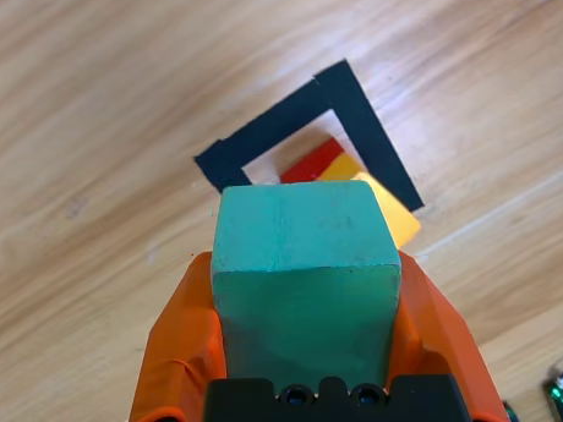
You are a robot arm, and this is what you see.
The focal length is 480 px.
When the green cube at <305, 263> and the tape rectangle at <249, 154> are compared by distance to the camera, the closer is the green cube.
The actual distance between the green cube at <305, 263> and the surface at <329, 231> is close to 12mm.
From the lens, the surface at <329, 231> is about 115mm away.
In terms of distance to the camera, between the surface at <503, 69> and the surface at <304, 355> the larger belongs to the surface at <503, 69>.
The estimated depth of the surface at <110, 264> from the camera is 302mm.
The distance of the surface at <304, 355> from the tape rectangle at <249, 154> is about 181mm.
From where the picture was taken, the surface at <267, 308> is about 111mm away.
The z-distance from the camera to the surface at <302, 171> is 275mm.
